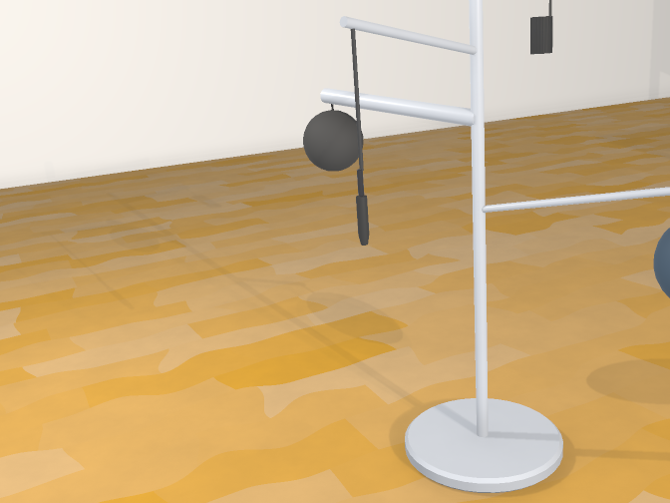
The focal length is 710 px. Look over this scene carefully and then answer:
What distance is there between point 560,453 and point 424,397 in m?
0.169

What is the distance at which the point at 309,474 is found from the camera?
62.0 cm

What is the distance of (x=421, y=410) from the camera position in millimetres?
710

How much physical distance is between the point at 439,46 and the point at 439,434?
1.113ft

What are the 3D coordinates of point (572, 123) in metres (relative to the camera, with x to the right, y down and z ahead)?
(0.925, -0.498, 2.735)

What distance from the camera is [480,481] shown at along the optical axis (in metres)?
0.570

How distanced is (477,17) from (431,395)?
1.267 ft

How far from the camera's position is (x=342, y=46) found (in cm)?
258.0

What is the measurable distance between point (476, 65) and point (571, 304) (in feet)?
1.665

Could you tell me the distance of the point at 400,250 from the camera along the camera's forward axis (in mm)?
1254

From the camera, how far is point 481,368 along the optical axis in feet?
2.001

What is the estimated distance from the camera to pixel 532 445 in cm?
60.9

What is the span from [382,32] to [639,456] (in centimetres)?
42.0

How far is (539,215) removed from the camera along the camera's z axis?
4.654 ft

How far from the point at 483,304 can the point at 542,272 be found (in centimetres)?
52.5

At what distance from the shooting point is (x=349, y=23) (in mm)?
433

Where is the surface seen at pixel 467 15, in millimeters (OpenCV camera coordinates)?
(522, -932, 2795)

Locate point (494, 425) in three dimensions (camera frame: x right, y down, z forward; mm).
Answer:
(145, 159, 646)
